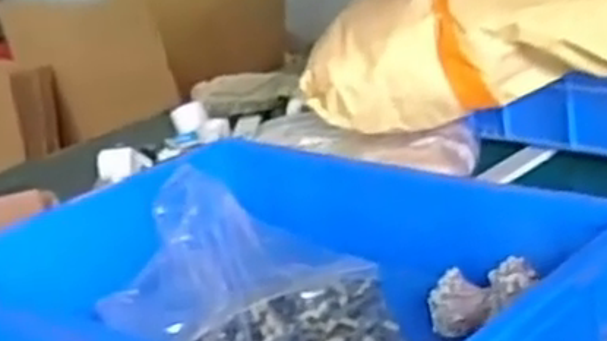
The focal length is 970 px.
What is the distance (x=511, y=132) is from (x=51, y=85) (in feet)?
5.223

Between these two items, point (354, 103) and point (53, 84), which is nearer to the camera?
point (354, 103)

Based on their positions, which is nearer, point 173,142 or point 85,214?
point 85,214

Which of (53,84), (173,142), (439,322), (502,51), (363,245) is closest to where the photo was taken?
(439,322)

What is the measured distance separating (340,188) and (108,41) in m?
1.804

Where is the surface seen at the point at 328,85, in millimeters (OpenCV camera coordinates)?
(34, -110, 1283)

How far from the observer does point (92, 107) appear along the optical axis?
2.709m

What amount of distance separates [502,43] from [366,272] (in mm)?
441

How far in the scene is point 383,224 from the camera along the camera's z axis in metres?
1.076

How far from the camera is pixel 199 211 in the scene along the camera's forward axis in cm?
100.7

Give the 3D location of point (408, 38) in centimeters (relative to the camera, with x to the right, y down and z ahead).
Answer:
(13.8, -17.2, 127.5)

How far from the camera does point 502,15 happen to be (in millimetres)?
1227

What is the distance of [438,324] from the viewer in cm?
92.5

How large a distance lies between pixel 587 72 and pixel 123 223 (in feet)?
2.067

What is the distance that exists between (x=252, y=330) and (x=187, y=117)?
0.807 meters

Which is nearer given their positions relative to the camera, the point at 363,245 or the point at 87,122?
the point at 363,245

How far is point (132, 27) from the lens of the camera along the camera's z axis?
278.5 cm

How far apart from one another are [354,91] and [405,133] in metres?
0.144

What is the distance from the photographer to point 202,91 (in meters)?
1.733

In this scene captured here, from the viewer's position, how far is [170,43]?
2389 millimetres

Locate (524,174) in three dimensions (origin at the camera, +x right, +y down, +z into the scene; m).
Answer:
(0.327, 0.005, 1.417)

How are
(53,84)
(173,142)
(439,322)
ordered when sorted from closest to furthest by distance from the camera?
(439,322) → (173,142) → (53,84)

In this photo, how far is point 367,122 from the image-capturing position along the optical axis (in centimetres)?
130.3
